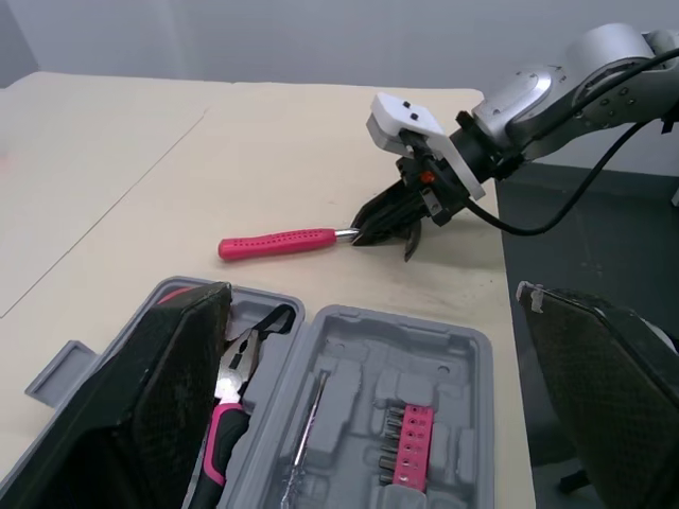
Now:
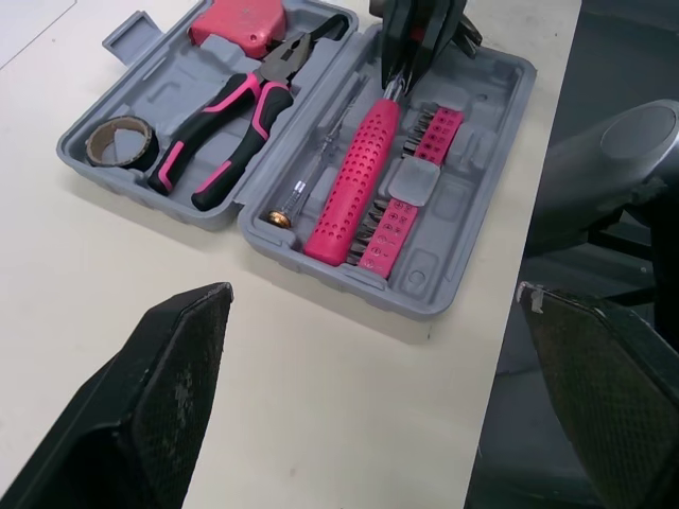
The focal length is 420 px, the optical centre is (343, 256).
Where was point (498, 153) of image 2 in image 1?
[481, 456]
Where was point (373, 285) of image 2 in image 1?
out of view
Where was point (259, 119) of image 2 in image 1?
[212, 458]
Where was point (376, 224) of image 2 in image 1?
out of view
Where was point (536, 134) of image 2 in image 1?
[508, 406]
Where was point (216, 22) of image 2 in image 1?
hidden
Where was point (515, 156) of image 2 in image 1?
[496, 441]
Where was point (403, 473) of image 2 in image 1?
out of view
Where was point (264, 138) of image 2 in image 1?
[220, 484]
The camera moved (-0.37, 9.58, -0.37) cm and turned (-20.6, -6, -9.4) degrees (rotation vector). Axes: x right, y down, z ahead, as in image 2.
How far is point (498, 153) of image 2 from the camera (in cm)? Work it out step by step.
In image 1: (481, 456)
Lens distortion: small
With the camera's turn undone = (481, 456) rotated by (20.6, 6, 9.4) degrees = (494, 317)
Shift in y = 317 − 153 = 164 px
Pixels from centre = 317 − 256 = 61 px
Depth = (focal length × move down − pixels from centre × move ahead) / shift = (420 × 9.58 − 61 × (-0.37)) / 164 = (4023.6 − (-22.57)) / 164 = 4046.17 / 164 = 24.7 cm
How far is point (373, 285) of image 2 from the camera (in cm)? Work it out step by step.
In image 1: out of view, so can't triangulate
Depth ≈ 20.0 cm
